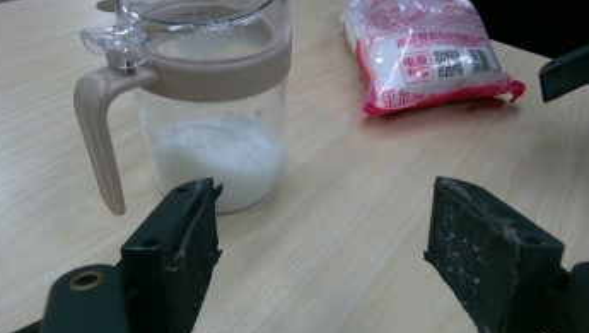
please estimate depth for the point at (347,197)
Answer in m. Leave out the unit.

0.229

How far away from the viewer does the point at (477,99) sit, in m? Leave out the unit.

0.333

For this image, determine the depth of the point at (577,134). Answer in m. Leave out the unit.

0.308

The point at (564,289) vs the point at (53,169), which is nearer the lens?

point at (564,289)

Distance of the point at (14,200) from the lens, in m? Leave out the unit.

0.204

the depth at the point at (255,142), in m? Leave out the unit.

0.185

